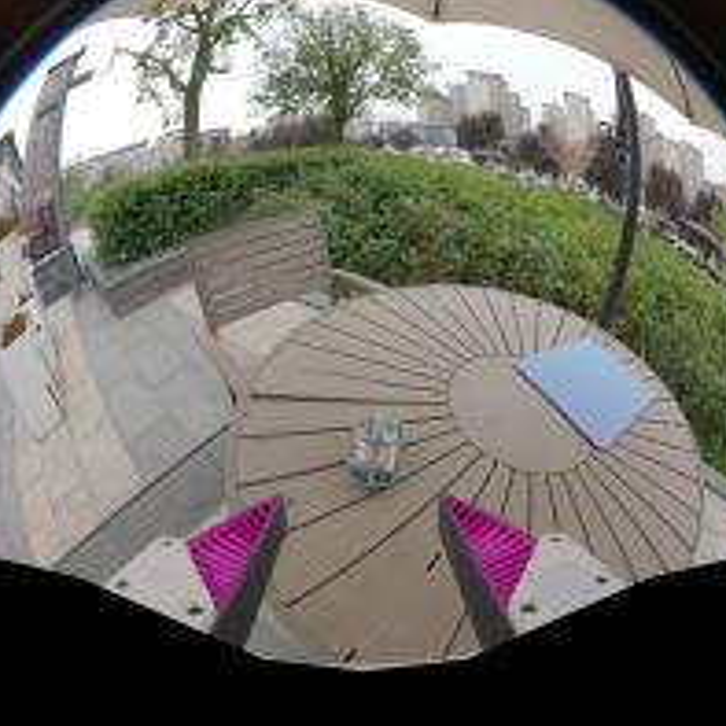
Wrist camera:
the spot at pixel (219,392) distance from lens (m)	1.577
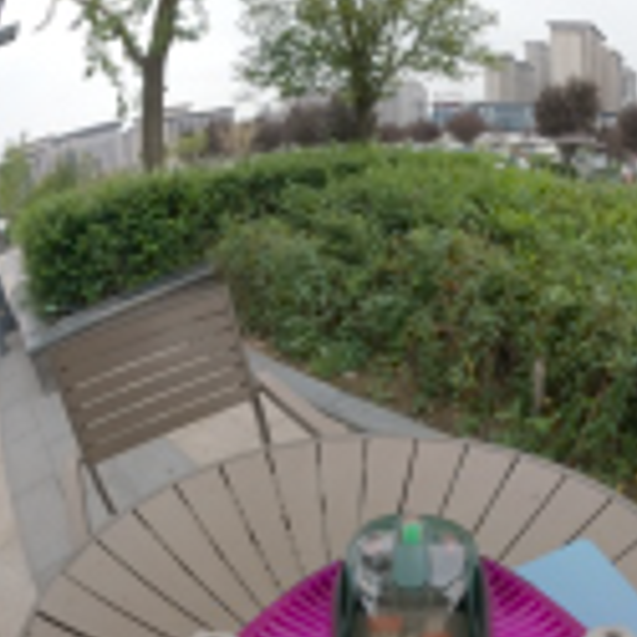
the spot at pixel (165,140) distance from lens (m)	4.408
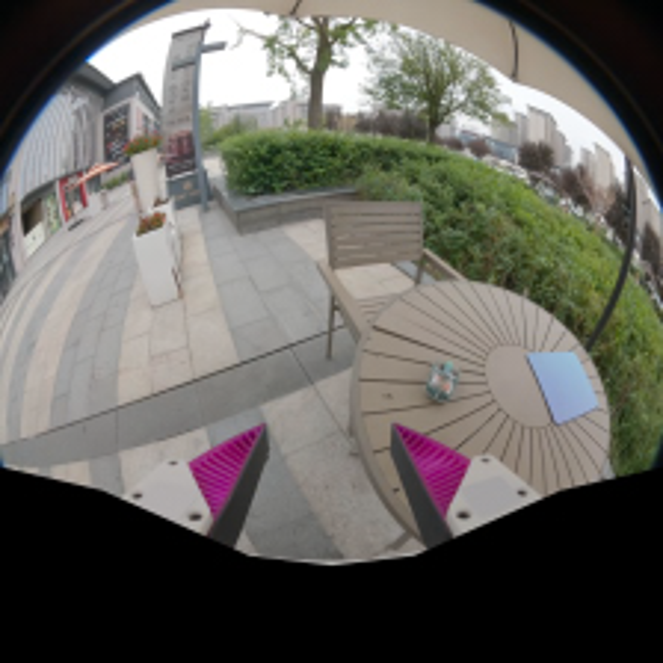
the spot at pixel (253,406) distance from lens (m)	1.287
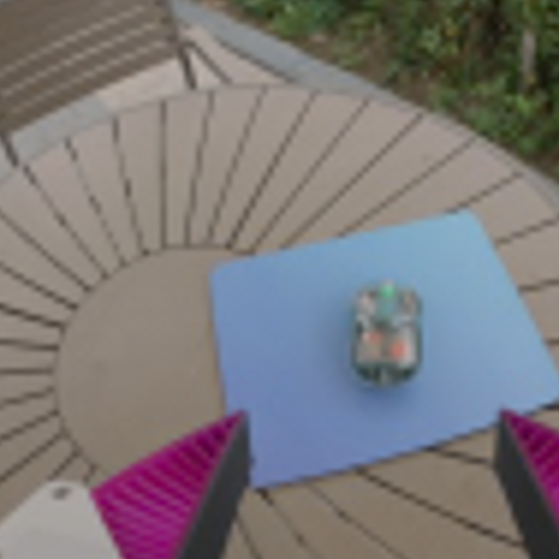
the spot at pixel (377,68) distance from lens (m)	1.911
